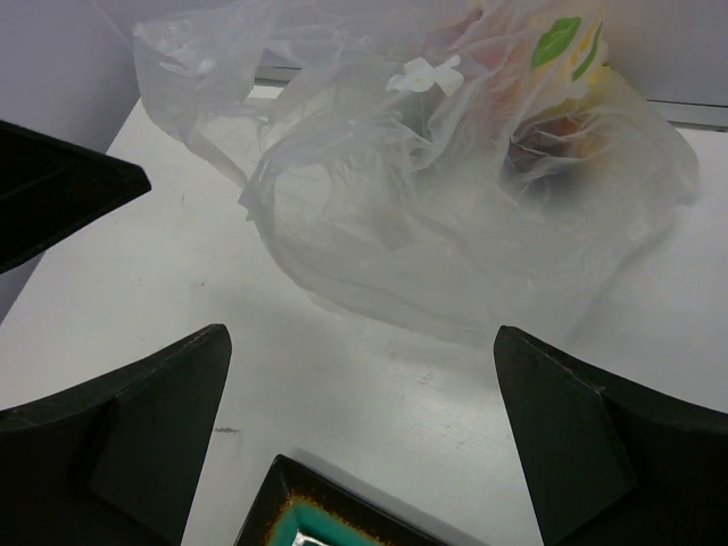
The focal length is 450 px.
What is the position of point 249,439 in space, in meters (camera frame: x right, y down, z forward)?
(-0.102, 0.157, 0.415)

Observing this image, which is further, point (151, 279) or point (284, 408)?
point (151, 279)

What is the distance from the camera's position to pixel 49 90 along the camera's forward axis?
0.627 metres

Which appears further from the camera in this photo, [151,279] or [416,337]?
[151,279]

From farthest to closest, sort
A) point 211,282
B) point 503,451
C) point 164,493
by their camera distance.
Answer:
point 211,282 → point 503,451 → point 164,493

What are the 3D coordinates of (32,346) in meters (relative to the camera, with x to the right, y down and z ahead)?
(-0.411, 0.094, 0.556)

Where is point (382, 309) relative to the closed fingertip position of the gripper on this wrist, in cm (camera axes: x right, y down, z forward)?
(2.1, 1.5, 27.1)

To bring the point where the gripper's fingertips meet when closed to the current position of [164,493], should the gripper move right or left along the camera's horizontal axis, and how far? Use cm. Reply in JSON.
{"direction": "left", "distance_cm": 4.5}

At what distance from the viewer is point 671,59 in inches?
15.11

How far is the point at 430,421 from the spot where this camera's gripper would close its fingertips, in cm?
25.1

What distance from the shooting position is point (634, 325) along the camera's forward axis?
0.353 m

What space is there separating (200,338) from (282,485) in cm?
29.6

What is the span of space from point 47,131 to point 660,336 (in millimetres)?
785

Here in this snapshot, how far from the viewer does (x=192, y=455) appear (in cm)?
11.8

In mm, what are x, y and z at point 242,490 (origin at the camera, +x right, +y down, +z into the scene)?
(-105, 197, 398)

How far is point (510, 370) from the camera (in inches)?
5.15

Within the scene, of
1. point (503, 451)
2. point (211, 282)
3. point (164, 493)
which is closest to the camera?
point (164, 493)

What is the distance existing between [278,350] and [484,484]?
0.218 metres

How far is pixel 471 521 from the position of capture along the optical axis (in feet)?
1.094

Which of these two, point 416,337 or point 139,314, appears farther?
point 139,314

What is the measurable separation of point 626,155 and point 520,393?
366mm

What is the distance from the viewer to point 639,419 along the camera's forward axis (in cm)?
7.0

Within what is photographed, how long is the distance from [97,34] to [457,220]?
0.624 metres

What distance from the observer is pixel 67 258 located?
597mm

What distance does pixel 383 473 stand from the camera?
0.366 m

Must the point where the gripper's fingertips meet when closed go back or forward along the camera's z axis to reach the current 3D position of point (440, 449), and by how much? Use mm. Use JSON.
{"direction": "forward", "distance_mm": 210}

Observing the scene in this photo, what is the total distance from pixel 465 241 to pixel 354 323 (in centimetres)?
12.8
